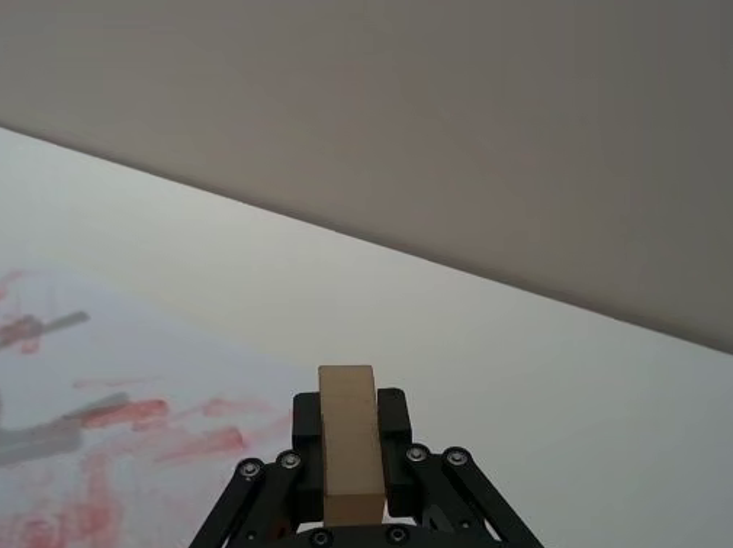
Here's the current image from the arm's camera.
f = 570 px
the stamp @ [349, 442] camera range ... 15.4 centimetres
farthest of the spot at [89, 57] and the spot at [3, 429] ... the spot at [89, 57]
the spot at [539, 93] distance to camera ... 36.1 centimetres
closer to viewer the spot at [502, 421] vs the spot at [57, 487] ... the spot at [57, 487]
